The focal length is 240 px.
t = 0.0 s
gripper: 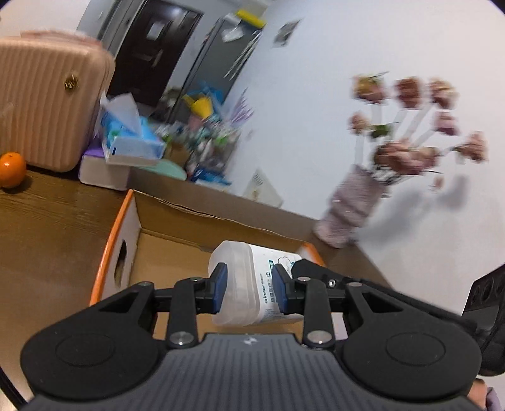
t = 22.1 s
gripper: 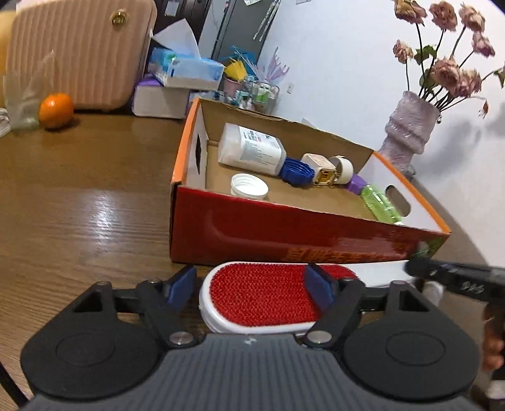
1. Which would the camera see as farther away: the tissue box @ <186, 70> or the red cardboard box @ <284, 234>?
the tissue box
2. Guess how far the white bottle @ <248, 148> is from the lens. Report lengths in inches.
11.0 inches
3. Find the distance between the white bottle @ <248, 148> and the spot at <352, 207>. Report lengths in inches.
6.8 inches
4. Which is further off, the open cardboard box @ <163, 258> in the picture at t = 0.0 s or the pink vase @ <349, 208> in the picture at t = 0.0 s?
the pink vase
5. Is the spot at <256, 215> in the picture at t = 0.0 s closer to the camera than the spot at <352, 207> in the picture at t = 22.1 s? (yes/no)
no
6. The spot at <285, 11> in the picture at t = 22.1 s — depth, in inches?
69.9 inches
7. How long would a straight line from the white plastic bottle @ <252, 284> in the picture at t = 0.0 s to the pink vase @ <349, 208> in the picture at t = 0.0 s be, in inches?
21.1 inches
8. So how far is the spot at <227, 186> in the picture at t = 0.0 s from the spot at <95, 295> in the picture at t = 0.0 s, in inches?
67.5 inches
